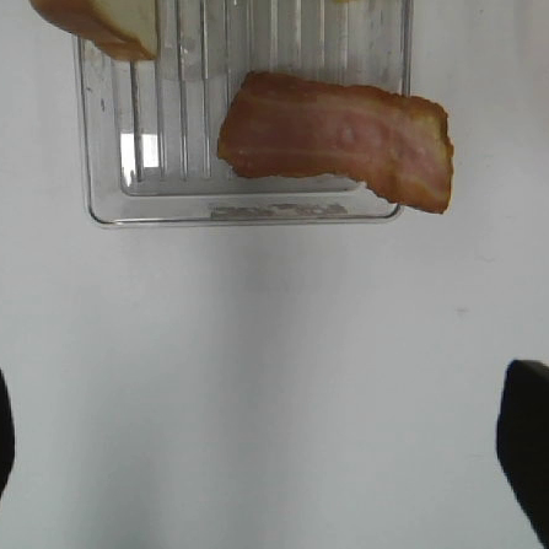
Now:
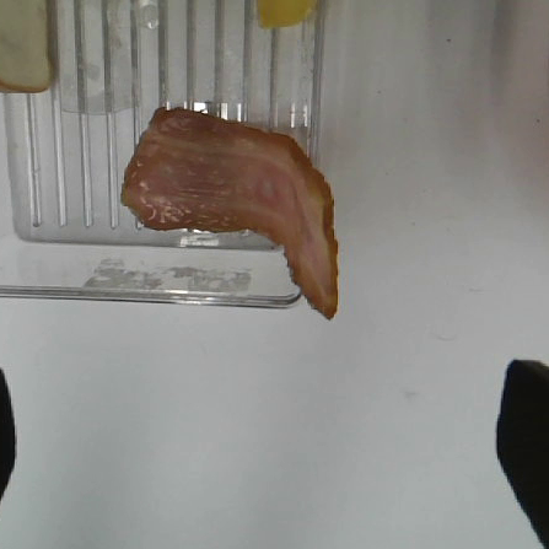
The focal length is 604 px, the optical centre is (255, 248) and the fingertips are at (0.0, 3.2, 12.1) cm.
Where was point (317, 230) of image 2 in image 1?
[428, 143]
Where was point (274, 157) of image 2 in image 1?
[355, 106]
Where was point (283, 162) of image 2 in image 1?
[365, 108]
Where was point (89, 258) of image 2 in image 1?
[194, 203]
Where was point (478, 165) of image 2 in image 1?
[509, 111]
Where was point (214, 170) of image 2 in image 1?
[299, 122]
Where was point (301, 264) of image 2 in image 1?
[401, 182]
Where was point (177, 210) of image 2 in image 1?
[267, 159]
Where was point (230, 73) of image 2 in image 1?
[307, 42]
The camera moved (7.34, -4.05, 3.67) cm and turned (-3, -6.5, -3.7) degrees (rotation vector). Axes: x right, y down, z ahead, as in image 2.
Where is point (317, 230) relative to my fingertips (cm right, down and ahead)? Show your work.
In image 1: (428, 143)
Lens distortion: small
Corrected for the turn = (428, 143) rotated by (3, 6.5, 3.7) degrees = (515, 119)
Parallax in x = 515 - 317 = 198 px
Pixels from centre = 515 - 255 = 260 px
Depth = (focal length * move right - pixels from centre * move ahead) / parallax = (604 * 7.34 - 260 * 3.67) / 198 = (4433.36 - 954.2) / 198 = 3479.16 / 198 = 17.6 cm
Right of the camera = (x - centre x) * depth / focal length = (317 - 255) * 17.6 / 604 = 1.8 cm
Down from the camera = (y - centre y) * depth / focal length = (230 - 248) * 17.6 / 604 = -0.5 cm
From the fingertips = (right, down, depth) - fingertips = (1.8, -0.5, 17.6) - (0.0, 3.2, 12.1) = (1.8, -3.7, 5.5) cm
Between the fingers? no
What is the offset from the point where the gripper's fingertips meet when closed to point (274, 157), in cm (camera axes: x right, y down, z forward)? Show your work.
In image 1: (355, 106)
Lens distortion: small
Corrected for the turn = (355, 106) rotated by (3, 6.5, 3.7) degrees = (439, 77)
Parallax in x = 439 - 274 = 165 px
Pixels from centre = 439 - 255 = 184 px
Depth = (focal length * move right - pixels from centre * move ahead) / parallax = (604 * 7.34 - 184 * 3.67) / 165 = (4433.36 - 675.28) / 165 = 3758.08 / 165 = 22.8 cm
Right of the camera = (x - centre x) * depth / focal length = (274 - 255) * 22.8 / 604 = 0.7 cm
Down from the camera = (y - centre y) * depth / focal length = (157 - 248) * 22.8 / 604 = -3.4 cm
From the fingertips = (right, down, depth) - fingertips = (0.7, -3.4, 22.8) - (0.0, 3.2, 12.1) = (0.7, -6.6, 10.7) cm
Between the fingers? no
